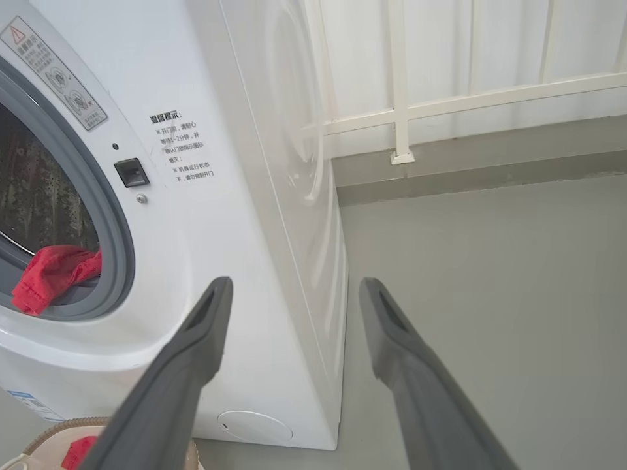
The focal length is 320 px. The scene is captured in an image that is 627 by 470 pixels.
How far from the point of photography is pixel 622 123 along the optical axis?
93.8 cm

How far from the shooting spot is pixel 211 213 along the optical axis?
0.741 ft

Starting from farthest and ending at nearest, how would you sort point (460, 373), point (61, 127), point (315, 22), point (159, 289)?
point (315, 22), point (460, 373), point (159, 289), point (61, 127)

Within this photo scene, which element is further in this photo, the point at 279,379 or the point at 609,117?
the point at 609,117

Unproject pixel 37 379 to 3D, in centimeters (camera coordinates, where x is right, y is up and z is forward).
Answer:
(-41.9, -22.2, 43.6)

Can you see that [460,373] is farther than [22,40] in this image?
Yes

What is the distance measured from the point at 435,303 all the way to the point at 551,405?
23.3 centimetres

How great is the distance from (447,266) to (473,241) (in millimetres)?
112

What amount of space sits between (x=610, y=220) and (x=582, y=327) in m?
0.351

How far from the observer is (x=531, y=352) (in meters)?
0.529

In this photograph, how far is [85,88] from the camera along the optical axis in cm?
19.9

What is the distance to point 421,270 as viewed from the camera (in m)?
0.727

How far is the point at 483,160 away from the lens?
0.916 m

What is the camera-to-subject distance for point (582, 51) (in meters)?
0.819

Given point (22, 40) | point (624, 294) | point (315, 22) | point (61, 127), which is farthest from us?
point (315, 22)

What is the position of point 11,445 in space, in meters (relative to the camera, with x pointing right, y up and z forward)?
(-0.582, -0.409, 0.535)

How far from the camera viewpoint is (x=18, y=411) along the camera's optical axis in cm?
58.7

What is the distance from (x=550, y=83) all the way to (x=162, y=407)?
110.9 centimetres

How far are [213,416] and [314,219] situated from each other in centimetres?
29.8

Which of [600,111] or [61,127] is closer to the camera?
[61,127]

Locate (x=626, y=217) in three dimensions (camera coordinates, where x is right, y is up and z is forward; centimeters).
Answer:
(70.4, 3.9, 74.5)

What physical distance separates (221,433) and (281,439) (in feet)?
0.297

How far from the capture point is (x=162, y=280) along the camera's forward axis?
0.301 metres
